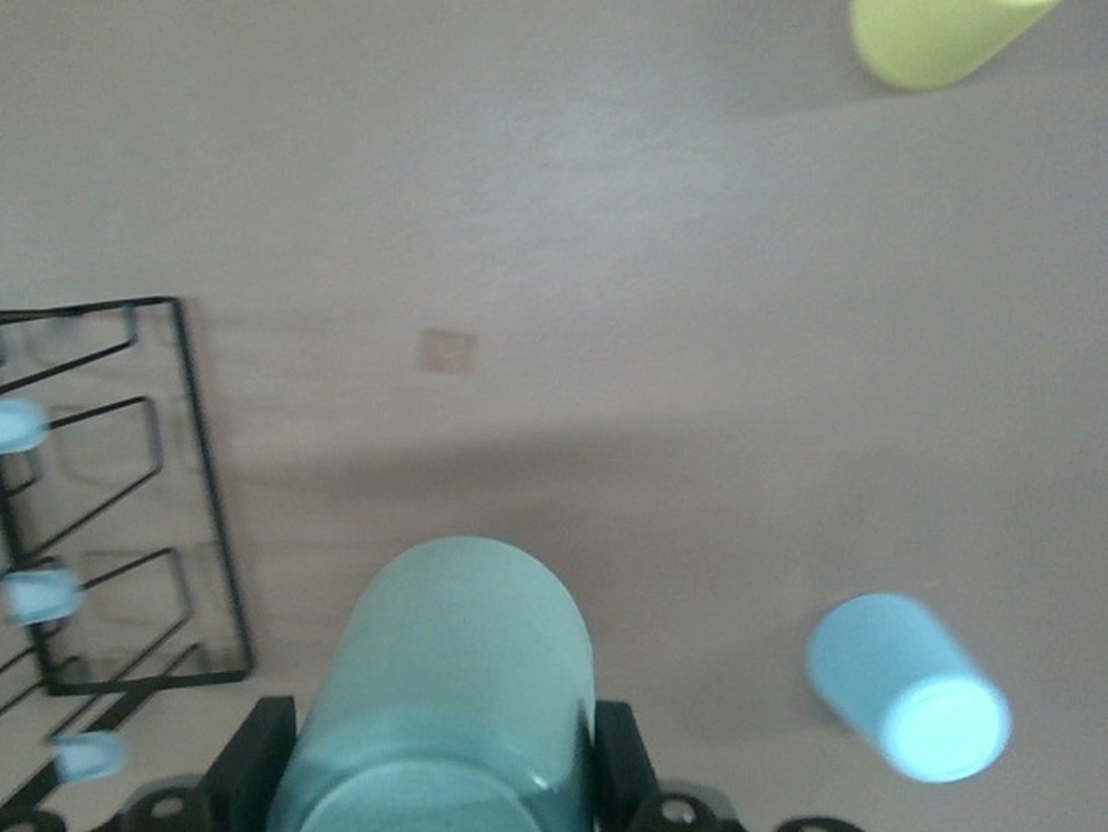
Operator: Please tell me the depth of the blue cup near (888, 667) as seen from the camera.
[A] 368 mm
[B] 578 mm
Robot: A
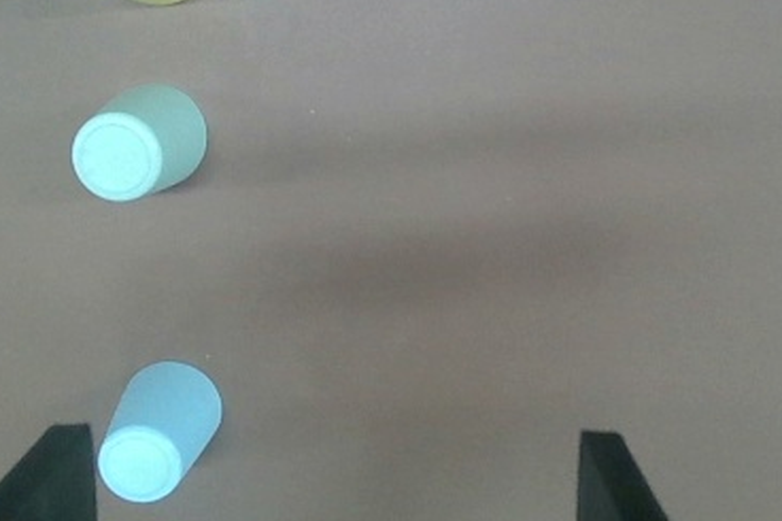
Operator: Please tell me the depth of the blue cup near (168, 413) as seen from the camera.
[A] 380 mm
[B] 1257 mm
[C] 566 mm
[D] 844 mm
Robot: C
